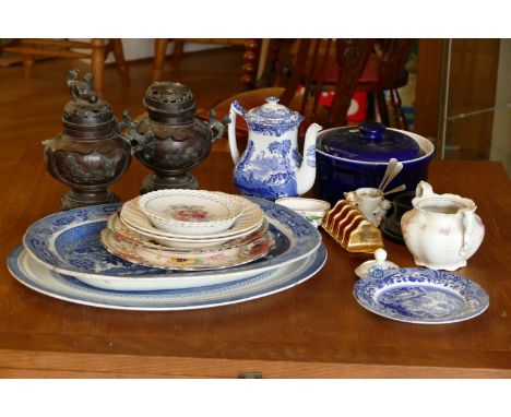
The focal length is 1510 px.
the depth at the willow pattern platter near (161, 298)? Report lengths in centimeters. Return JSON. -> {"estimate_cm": 218.5}
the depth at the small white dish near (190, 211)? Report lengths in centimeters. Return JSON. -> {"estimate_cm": 232.0}
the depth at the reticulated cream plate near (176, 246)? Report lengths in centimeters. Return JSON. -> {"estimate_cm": 225.5}
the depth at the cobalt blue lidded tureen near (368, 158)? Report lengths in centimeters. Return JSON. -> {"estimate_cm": 251.4}
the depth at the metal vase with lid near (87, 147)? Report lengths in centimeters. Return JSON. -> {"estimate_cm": 241.6}
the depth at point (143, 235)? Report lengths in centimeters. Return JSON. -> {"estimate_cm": 226.4}
